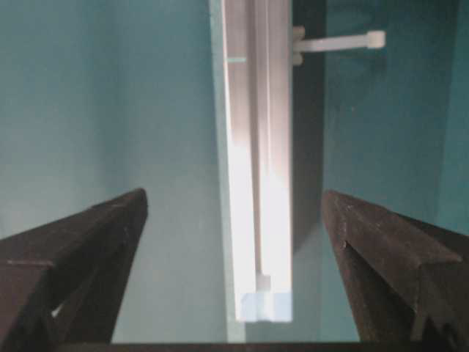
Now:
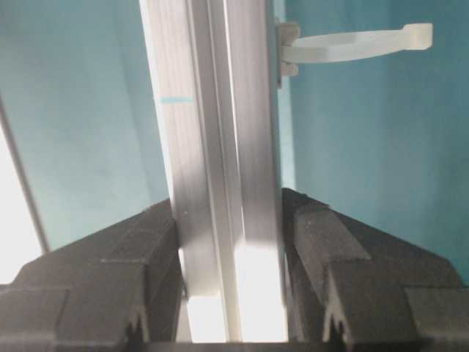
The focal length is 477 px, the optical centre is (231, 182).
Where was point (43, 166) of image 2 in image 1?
out of view
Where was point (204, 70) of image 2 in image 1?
moved
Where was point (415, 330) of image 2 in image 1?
on the gripper
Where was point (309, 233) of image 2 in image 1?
on the gripper
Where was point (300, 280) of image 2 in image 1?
on the gripper
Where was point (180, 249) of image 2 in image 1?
moved
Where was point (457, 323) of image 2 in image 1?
on the gripper
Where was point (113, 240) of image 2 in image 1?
on the gripper
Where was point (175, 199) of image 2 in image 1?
moved
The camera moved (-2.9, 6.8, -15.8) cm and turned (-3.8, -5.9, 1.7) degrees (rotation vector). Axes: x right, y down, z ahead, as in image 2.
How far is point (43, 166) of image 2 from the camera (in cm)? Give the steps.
In image 1: out of view, so can't triangulate
Depth ≈ 50.1 cm
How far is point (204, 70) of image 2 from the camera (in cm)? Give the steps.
In image 1: it moved, so can't triangulate
Depth ≈ 11.7 cm
